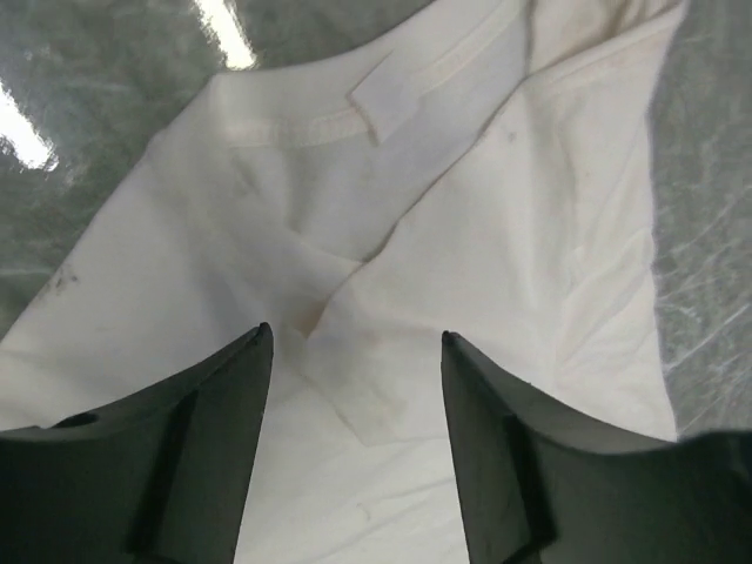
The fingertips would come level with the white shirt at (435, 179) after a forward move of 0.10 metres.
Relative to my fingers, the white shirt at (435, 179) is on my right.
